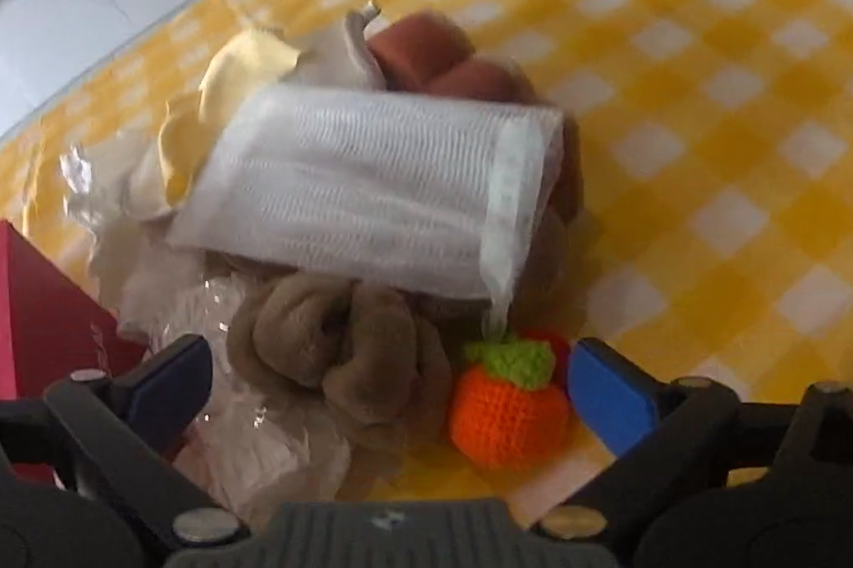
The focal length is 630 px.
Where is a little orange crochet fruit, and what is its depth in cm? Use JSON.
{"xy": [506, 426], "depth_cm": 19.3}
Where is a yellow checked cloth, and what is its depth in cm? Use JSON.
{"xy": [802, 140], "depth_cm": 25.4}
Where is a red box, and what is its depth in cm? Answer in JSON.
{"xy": [0, 320], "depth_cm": 18.8}
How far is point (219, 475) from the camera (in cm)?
21.0
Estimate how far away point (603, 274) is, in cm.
25.3
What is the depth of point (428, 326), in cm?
21.3
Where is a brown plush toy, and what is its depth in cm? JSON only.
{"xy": [343, 339], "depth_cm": 19.8}
